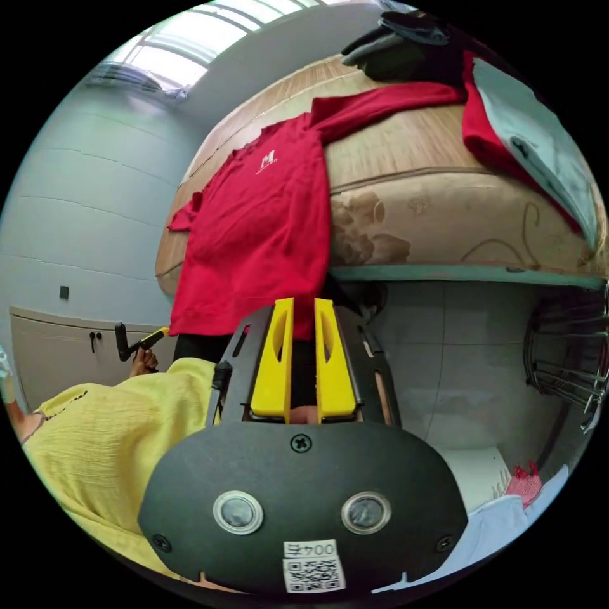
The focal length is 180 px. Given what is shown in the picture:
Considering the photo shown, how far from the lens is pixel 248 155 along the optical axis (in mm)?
480

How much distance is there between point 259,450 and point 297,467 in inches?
0.50

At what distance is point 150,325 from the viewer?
1369mm

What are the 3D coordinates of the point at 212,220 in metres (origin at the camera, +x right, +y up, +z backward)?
(-0.311, 0.300, -0.503)

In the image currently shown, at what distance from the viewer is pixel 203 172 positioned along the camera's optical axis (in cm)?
74.7

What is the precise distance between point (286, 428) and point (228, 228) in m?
0.504

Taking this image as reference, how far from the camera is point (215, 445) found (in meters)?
0.042

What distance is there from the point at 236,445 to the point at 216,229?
0.574 metres

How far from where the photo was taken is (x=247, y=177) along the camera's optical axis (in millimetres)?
442

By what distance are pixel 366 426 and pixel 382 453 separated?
1.1 cm

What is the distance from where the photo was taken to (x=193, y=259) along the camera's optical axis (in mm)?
523

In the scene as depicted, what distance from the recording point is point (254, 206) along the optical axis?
37.8cm

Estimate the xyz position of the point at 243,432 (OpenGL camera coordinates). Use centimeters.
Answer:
(-2.0, -4.0, -4.7)

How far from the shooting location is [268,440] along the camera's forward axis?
0.045 metres

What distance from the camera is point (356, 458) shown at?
0.040 m

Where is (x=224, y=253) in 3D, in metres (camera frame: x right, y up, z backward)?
(-0.214, 0.150, -0.434)

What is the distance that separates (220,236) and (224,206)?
0.127 meters

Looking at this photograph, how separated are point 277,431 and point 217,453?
0.069ft
